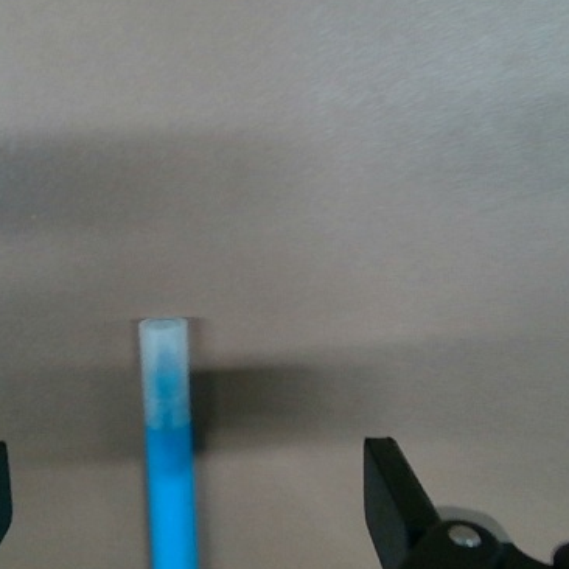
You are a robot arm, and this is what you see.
<question>teleop check: sideways distance from claw to the bright blue felt marker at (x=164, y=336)? Answer in metres.</question>
<answer>left by 0.010m</answer>
<question>How much should the hand move up or down, in its own frame, to line up with the bright blue felt marker? Answer in metres.</question>
<answer>up by 0.021m</answer>
<question>Approach-axis distance from fingertips to the bright blue felt marker, please. Answer in metres.</question>
<answer>~0.038m</answer>
